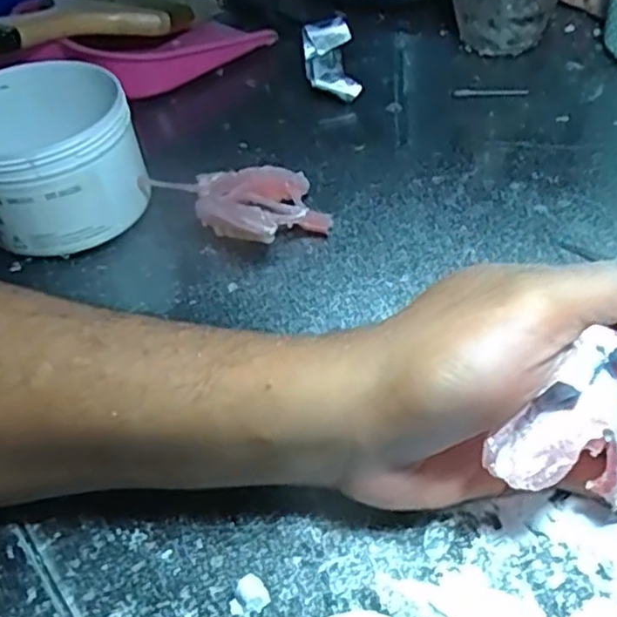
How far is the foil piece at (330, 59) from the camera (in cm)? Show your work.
Edges: (329, 18), (346, 103)
Actual size ~ 5.9 cm
Size in the image = sqrt((346 - 329)**2 + (103 - 18)**2) = 87 px
Focal length ~ 690 px
Depth = focal length * actual size / size in the image = 690 * 5.9 / 87 = 46.8 cm
